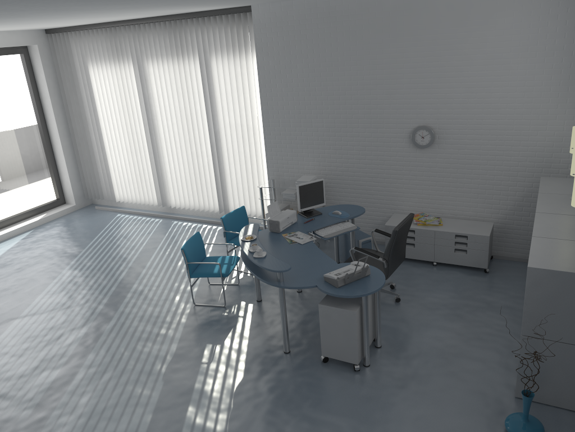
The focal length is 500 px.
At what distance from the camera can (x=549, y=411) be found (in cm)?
377

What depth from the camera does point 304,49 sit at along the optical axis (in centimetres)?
644

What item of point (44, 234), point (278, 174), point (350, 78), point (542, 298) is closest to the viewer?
point (542, 298)

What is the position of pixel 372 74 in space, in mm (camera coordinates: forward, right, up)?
(6142, 1042, 1742)

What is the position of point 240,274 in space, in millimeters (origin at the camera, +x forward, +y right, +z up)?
(6347, -598, -741)

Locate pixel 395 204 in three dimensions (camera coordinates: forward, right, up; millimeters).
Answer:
(6596, 1424, 152)

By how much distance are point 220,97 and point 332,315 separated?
434 cm

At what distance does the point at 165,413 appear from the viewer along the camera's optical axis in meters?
4.08

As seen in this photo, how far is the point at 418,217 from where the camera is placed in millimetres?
6204

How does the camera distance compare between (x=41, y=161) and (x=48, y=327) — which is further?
(x=41, y=161)

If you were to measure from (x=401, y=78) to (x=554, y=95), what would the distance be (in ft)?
5.46

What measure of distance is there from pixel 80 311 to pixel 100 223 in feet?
10.3

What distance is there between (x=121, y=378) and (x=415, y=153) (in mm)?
4209

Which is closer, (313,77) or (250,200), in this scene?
(313,77)

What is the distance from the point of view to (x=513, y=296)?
17.5 feet

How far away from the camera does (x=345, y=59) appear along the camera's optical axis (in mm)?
6234

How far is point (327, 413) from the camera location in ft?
12.9

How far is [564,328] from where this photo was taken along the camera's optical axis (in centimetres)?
357

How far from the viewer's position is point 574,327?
139 inches

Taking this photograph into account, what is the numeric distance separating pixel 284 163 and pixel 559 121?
11.4 ft

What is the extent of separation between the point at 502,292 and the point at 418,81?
102 inches

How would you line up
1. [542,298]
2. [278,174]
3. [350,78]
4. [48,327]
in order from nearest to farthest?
1. [542,298]
2. [48,327]
3. [350,78]
4. [278,174]

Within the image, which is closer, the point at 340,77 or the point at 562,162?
the point at 562,162
